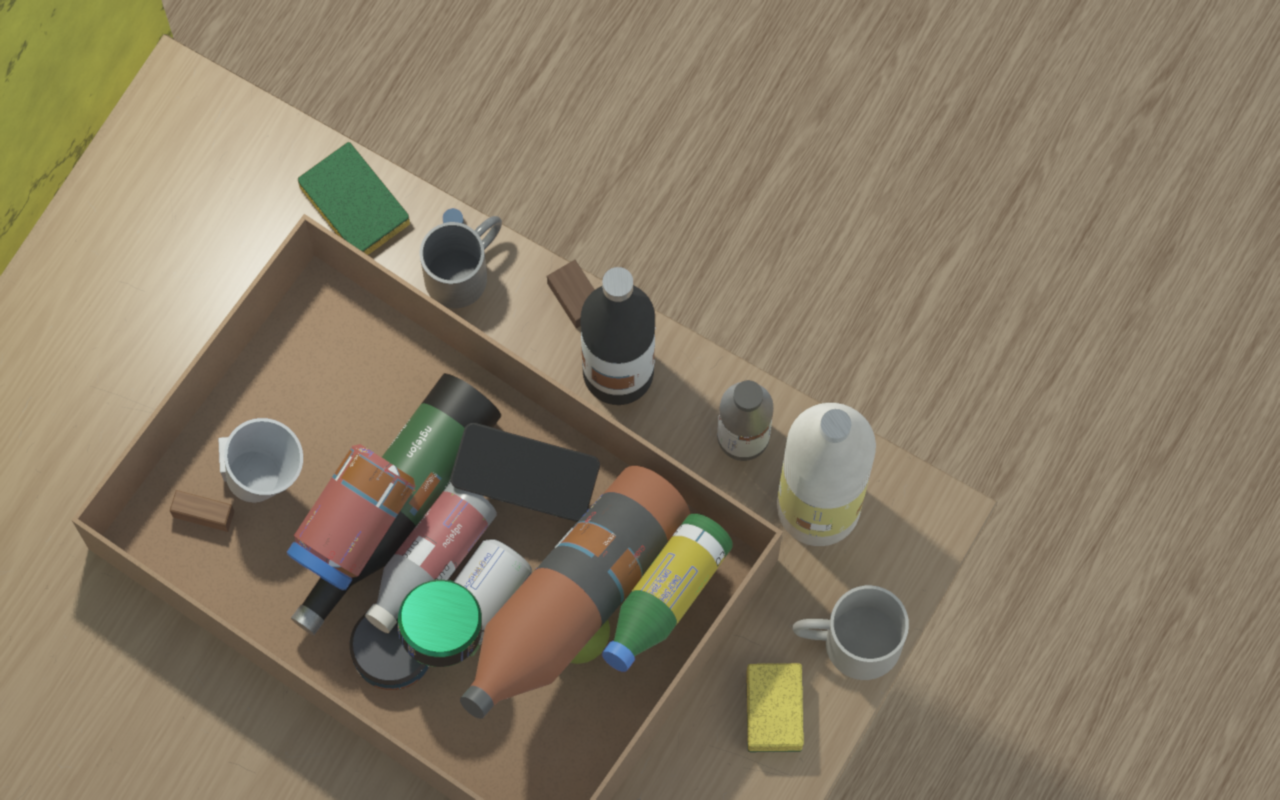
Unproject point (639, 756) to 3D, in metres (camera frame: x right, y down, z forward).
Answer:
(-0.001, 0.365, 3.643)

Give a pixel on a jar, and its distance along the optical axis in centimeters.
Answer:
(351,516), 356.7 centimeters

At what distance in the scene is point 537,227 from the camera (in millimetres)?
4660

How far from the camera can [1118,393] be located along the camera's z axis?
15.090 ft

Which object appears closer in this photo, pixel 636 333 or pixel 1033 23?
pixel 636 333

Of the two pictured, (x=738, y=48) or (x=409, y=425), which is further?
(x=738, y=48)

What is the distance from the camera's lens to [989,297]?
4.636 meters

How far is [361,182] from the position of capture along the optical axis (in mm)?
3804

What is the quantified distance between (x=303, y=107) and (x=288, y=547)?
44.65 inches

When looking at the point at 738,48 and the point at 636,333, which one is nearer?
the point at 636,333

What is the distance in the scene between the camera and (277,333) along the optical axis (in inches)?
148.76

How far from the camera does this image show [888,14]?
4.747m

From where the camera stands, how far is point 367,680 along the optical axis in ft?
11.994

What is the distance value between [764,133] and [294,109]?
1003 mm

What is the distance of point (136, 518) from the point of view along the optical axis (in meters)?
3.720

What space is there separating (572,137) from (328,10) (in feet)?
1.224

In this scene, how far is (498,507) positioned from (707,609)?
0.802 feet

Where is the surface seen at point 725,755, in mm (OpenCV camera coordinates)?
(88, 366, 3655)
